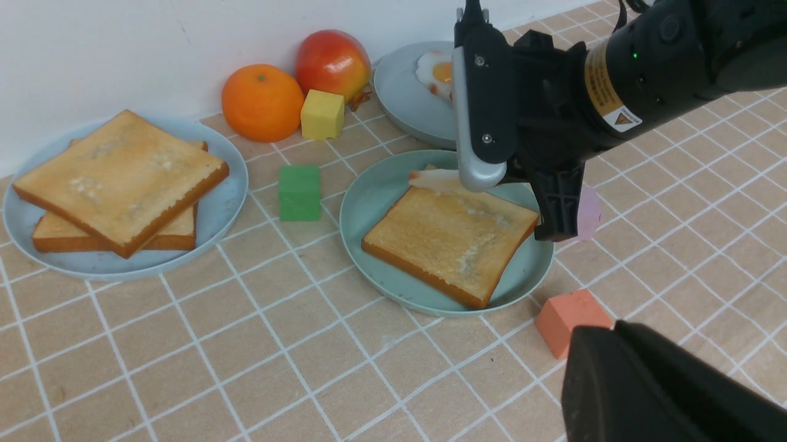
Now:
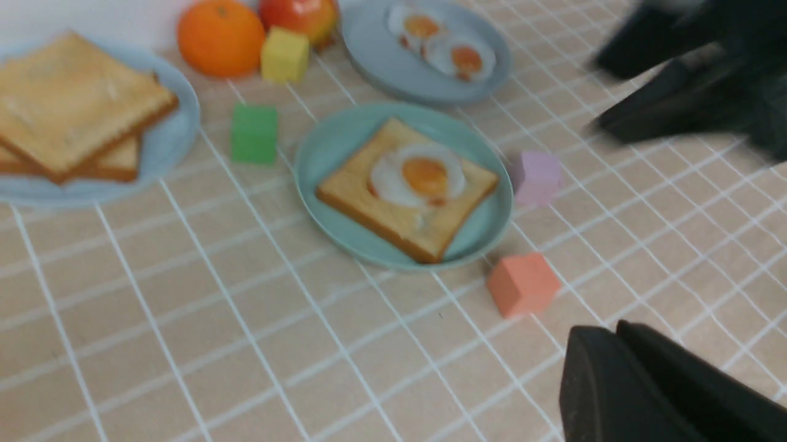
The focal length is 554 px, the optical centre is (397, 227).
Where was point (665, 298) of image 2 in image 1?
[721, 327]
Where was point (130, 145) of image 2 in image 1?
[187, 213]
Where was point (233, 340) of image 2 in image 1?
[294, 397]
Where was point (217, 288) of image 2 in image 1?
[276, 345]
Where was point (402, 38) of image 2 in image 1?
[431, 86]
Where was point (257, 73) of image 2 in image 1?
[298, 134]
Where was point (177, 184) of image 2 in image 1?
[232, 247]
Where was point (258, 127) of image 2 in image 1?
[303, 187]
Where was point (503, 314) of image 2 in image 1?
[555, 355]
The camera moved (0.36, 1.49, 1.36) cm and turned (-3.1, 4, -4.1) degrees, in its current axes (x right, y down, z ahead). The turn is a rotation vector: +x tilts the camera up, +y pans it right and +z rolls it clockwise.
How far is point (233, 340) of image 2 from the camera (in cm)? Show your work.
Same point in image 1: (294, 397)
Lens distortion: small
Without the rotation = (294, 397) rotated by (3.1, -4, 4.1) degrees = (244, 358)
Shift in y = 358 - 340 = 18 px
Pixels from centre = 358 - 227 = 131 px
Depth = (focal length * move down - pixels from centre * move ahead) / shift = (554 * 1.49 - 131 * 1.36) / 18 = (825.46 - 178.16) / 18 = 647.3 / 18 = 36.0 cm
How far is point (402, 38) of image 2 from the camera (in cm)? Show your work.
Same point in image 1: (431, 86)
Lens distortion: small
Without the rotation = (431, 86) rotated by (3.1, -4, 4.1) degrees = (404, 55)
Shift in y = 55 - 38 = 17 px
Pixels from centre = 55 - 227 = -172 px
Depth = (focal length * move down - pixels from centre * move ahead) / shift = (554 * 1.49 - (-172) * 1.36) / 17 = (825.46 - (-233.92)) / 17 = 1059.38 / 17 = 62.3 cm
